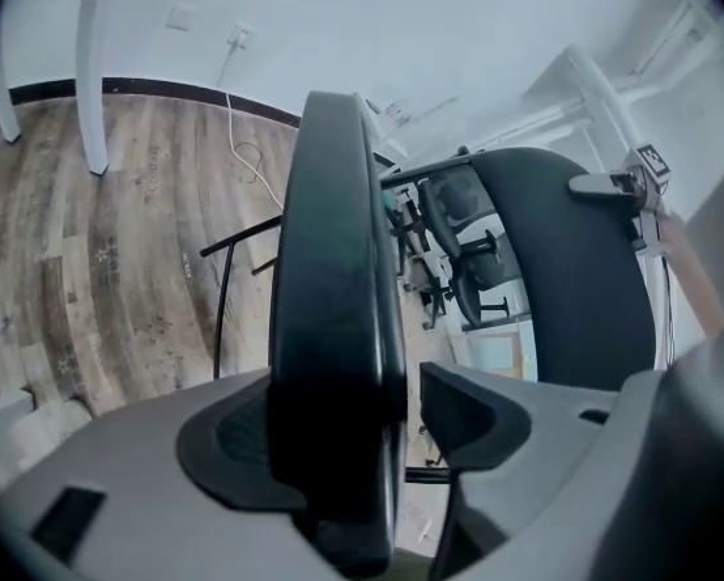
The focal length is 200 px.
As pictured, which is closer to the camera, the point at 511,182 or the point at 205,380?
the point at 511,182

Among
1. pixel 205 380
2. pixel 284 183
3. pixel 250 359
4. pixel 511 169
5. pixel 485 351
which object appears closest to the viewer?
pixel 511 169

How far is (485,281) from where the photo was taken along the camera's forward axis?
5.519 ft

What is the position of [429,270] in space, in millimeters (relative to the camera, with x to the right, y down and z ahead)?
(678, -199, 1911)

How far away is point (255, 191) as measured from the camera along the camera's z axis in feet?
2.469

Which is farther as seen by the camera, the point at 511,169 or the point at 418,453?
the point at 418,453

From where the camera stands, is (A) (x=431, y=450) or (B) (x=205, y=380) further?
(A) (x=431, y=450)

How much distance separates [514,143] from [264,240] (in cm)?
208.8

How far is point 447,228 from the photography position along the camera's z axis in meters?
1.154

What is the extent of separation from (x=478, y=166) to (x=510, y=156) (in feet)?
0.186

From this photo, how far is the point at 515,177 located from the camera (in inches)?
8.65

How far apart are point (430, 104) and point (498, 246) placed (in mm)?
1196

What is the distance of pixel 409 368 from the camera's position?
4.680ft

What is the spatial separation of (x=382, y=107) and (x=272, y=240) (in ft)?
3.960

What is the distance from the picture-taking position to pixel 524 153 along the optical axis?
0.214 m

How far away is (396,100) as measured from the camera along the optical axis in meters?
0.990

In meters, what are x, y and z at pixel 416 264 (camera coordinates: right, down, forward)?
(0.523, -0.242, 1.843)

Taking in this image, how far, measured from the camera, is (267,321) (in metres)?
0.714

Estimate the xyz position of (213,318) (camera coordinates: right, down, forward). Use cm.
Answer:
(-49.1, 10.2, 56.4)

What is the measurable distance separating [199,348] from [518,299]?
109.22 inches

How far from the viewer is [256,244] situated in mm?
731

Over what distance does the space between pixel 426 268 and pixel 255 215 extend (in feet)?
5.268

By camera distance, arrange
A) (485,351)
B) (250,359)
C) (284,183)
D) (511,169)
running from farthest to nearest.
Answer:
(485,351)
(284,183)
(250,359)
(511,169)
